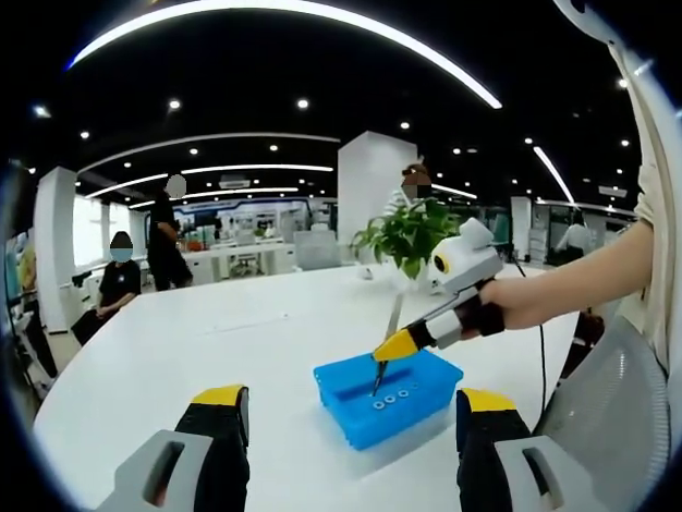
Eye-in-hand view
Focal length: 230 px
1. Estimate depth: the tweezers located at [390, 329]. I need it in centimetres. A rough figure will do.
~25 cm.
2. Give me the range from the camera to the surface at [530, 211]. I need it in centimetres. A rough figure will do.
~412 cm.
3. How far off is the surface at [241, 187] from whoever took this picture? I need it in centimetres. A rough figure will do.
~492 cm.
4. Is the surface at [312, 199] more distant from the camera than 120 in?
Yep.
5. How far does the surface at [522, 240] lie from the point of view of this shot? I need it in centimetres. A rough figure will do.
~435 cm.
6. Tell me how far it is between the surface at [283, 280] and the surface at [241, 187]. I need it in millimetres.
~4760 mm.
